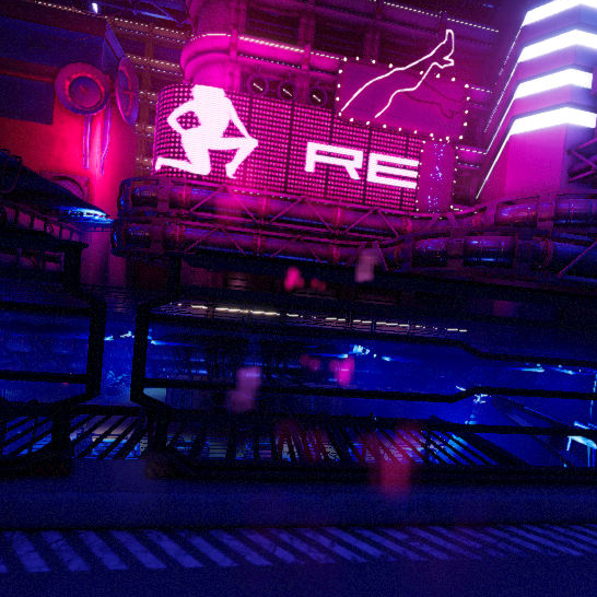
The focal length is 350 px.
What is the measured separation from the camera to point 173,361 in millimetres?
15236

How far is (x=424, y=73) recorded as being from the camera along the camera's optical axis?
2611 cm

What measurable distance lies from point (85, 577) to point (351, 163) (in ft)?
88.0

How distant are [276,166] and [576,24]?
2161 cm

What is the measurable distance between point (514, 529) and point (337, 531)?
105 cm

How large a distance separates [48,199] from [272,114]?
15330 mm

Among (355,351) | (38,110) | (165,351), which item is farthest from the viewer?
(38,110)

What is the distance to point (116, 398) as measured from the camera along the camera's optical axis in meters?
31.2

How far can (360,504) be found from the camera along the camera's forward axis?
1.87 metres

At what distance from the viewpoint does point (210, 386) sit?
77.9 inches

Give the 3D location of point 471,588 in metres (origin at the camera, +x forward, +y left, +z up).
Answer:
(1.43, -0.76, -1.28)

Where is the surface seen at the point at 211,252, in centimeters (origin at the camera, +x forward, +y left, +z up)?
(197, 47, 25)

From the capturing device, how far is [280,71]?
2663cm

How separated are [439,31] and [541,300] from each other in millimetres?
33588

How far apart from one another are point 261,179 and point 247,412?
74.3 feet

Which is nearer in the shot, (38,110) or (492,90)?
(492,90)

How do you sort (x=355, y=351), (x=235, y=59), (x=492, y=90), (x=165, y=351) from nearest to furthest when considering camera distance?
(x=355, y=351) → (x=165, y=351) → (x=235, y=59) → (x=492, y=90)

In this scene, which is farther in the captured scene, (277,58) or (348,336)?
(277,58)

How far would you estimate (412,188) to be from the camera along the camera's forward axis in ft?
85.5

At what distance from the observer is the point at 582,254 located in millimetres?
16079

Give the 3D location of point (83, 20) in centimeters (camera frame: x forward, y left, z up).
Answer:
(3257, 1842, 2383)

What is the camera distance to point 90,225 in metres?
30.6
